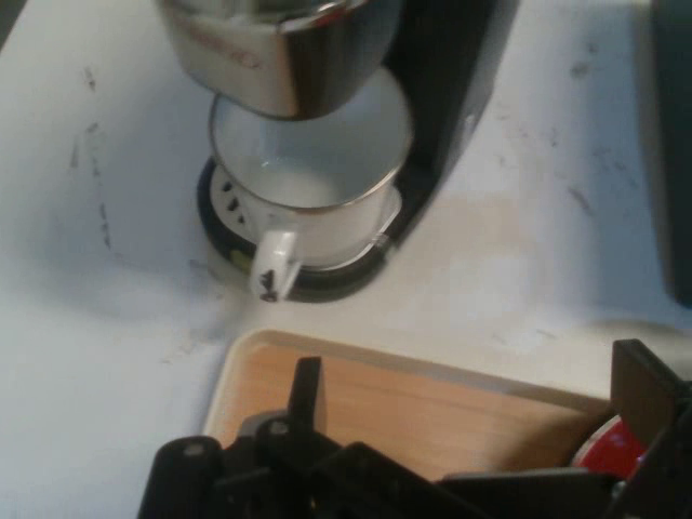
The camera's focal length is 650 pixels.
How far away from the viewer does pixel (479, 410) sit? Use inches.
roughly 13.3 in
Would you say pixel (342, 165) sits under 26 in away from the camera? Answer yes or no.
yes
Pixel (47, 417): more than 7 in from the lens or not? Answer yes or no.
yes
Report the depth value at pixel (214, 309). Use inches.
roughly 13.8 in
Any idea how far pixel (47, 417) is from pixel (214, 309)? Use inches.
roughly 3.8 in
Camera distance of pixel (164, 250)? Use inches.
roughly 14.2 in
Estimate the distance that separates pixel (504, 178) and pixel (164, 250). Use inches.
roughly 7.9 in
